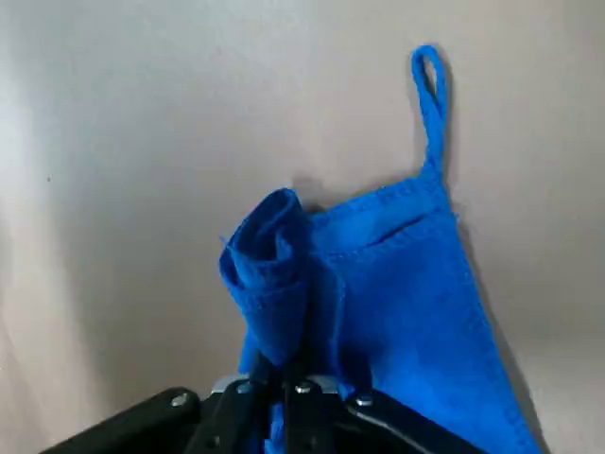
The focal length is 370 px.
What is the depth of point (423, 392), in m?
0.144
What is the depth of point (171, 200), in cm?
20.5
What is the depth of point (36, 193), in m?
0.276
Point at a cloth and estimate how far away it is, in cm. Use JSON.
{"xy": [362, 284], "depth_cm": 14.8}
